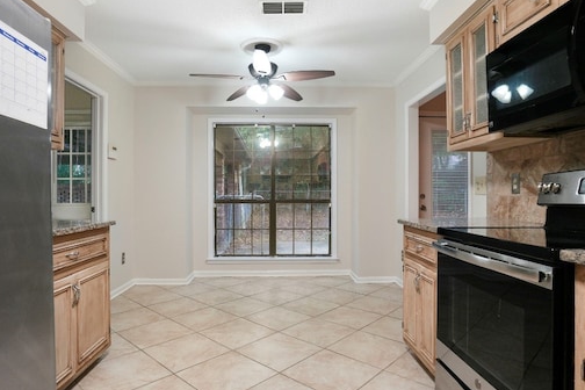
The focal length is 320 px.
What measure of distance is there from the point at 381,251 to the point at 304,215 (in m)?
1.17

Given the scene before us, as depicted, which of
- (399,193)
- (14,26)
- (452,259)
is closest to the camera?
(14,26)

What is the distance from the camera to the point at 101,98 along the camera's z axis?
10.9 feet

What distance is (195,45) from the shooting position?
306 centimetres

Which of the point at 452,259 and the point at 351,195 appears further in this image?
the point at 351,195

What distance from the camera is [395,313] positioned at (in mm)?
3026

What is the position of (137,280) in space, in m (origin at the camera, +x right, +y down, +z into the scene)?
(-1.97, 1.09, 3.98)

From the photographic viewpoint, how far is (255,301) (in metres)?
3.38

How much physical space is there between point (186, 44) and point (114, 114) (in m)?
1.22

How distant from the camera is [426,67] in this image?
333 centimetres

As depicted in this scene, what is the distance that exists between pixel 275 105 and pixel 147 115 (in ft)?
5.34

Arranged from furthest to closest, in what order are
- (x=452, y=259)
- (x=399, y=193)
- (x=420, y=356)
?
(x=399, y=193), (x=420, y=356), (x=452, y=259)

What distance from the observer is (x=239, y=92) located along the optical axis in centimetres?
325

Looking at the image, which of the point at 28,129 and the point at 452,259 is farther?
the point at 452,259

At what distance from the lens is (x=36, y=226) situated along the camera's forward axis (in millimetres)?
1169

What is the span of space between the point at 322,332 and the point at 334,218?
83.8 inches

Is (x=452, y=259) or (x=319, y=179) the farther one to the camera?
(x=319, y=179)

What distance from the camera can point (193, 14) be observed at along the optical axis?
253 cm

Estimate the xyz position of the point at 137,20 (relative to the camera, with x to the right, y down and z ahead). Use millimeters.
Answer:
(-1282, -1440, 2617)

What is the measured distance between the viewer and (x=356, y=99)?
4.16m

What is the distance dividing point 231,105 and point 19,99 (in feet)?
10.1

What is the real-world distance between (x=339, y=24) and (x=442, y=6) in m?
0.81

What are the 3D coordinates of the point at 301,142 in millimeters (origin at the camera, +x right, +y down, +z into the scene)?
(121, -758, 4583)
